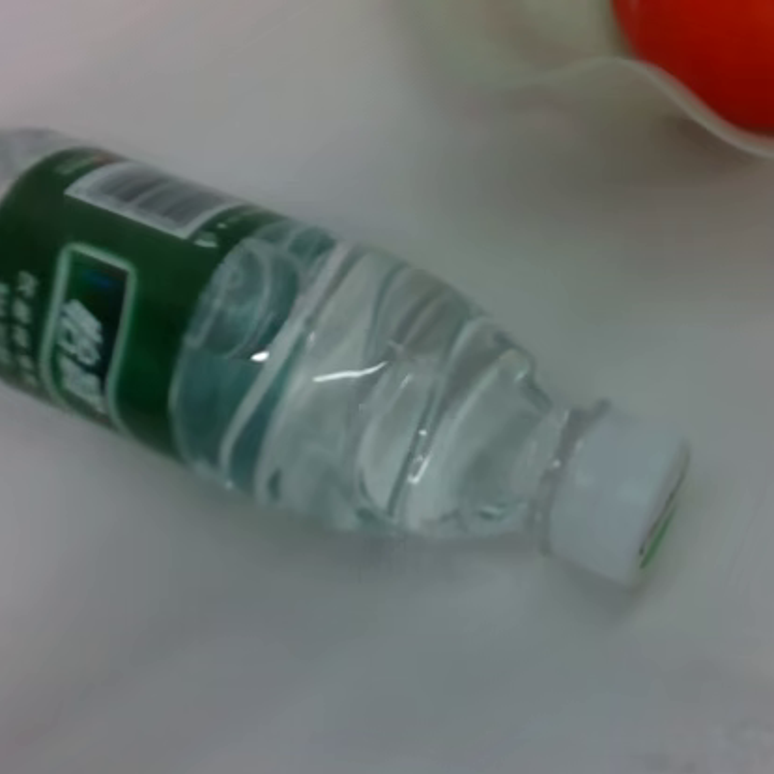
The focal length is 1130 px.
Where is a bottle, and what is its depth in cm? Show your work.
Location: (272, 384)
Opposite edges: (237, 492), (333, 238)
Span in the image = sqrt((333 - 237)**2 + (492 - 238)**2) = 272 px
Real span ~ 5.6 cm
Depth = focal length * real span / span in the image = 1130 * 5.6 / 272 = 23.3 cm
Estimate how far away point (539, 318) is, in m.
0.277
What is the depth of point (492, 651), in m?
0.246
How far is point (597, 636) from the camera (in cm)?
24.4
